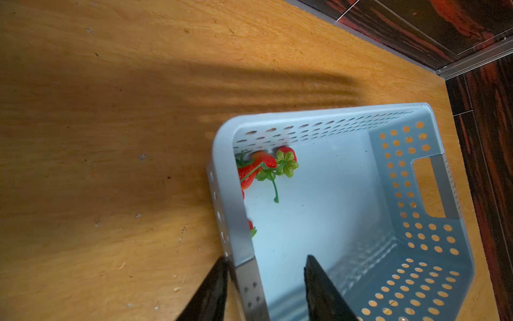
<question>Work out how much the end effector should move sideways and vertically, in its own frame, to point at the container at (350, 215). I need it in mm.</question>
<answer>Right by 127 millimeters, down by 89 millimeters.</answer>
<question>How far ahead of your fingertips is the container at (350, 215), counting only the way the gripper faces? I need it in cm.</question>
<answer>13.0 centimeters.</answer>
